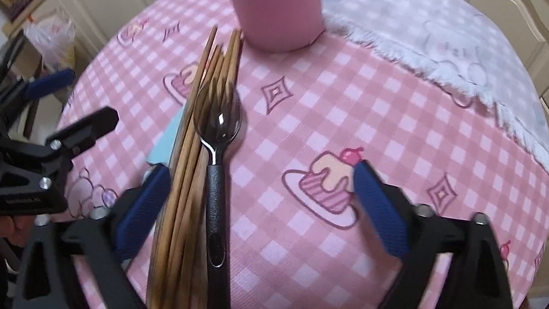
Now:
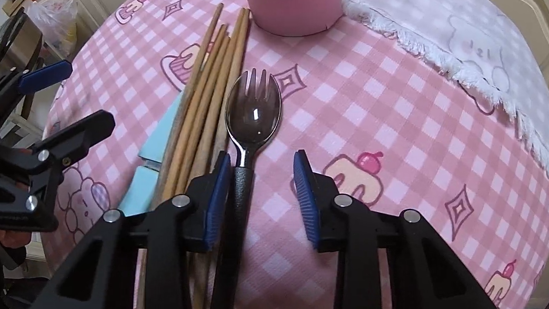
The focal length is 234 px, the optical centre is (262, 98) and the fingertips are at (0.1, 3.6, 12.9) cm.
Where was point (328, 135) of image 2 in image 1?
[313, 135]
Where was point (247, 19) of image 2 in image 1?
[238, 38]
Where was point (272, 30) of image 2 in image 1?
[261, 47]
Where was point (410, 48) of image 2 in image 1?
[386, 55]
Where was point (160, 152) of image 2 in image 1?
[166, 157]
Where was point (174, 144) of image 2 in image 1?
[179, 150]
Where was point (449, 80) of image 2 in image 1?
[424, 80]
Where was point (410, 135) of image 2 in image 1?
[387, 131]
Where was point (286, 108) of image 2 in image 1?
[275, 114]
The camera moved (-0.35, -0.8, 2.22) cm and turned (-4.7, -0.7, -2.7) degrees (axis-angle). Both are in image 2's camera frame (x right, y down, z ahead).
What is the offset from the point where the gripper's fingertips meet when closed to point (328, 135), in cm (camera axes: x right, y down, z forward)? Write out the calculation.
Match in image 1: (313, 135)
Lens distortion: small
Without the rotation = (313, 135) rotated by (4.7, 0.7, 2.7) degrees = (314, 118)
Shift in y = 118 - 135 = -17 px
Pixels from centre = 118 - 98 = 20 px
Depth = (focal length * move down - pixels from centre * move ahead) / shift = (234 * (-0.8) - 20 * 2.22) / (-17) = (-187.2 - 44.4) / (-17) = -231.6 / (-17) = 13.6 cm
Right of the camera: about 4.0 cm
Down from the camera: about 2.3 cm
From the fingertips = (right, down, depth) - fingertips = (4.0, 2.3, 13.6) - (0.1, 3.6, 12.9) = (3.9, -1.3, 0.7) cm
Would the fingertips close on that exact spot? maybe
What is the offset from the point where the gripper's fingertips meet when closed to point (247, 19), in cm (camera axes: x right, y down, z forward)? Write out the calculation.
Match in image 1: (238, 38)
Lens distortion: small
Without the rotation = (238, 38) rotated by (4.7, 0.7, 2.7) degrees = (244, 16)
Shift in x = 244 - 247 = -3 px, too small to triangulate
Depth by eye: about 18.6 cm
Right of the camera: about -1.3 cm
Down from the camera: about -6.6 cm
From the fingertips = (right, down, depth) - fingertips = (-1.3, -6.6, 18.6) - (0.1, 3.6, 12.9) = (-1.4, -10.2, 5.7) cm
Would the fingertips close on that exact spot? no
